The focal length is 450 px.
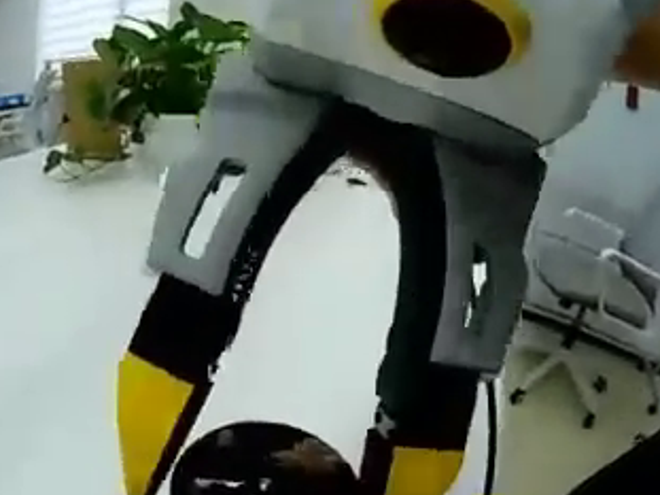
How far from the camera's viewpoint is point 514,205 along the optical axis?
0.11 m

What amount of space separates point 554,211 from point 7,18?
4.94 m

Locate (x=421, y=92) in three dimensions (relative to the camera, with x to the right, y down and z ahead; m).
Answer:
(0.020, -0.034, 0.093)

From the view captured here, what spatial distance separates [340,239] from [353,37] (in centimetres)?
57.8

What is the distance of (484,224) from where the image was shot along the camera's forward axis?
11.3cm

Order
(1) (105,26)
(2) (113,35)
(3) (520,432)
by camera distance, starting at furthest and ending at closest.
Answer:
1. (1) (105,26)
2. (3) (520,432)
3. (2) (113,35)

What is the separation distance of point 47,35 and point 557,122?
4.38m

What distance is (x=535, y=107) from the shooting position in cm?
8.1

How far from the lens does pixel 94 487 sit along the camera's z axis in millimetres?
205

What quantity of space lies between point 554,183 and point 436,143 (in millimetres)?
2065

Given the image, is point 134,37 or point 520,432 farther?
point 520,432

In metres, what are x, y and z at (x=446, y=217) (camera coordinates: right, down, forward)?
(0.030, -0.008, 0.112)

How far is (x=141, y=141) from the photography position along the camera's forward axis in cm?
88.1

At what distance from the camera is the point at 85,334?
342 millimetres

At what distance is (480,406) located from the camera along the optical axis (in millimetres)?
343

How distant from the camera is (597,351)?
208.4 centimetres

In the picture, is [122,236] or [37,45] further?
[37,45]

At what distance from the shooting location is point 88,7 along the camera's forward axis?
2859 mm

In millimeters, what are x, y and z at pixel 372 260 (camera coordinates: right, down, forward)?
(57, 16, 597)

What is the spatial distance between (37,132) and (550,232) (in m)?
2.85

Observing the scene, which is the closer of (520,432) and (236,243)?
(236,243)

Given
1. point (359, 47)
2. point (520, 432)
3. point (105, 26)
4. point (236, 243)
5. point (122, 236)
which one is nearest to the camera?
point (359, 47)

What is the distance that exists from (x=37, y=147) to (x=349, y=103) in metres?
2.72
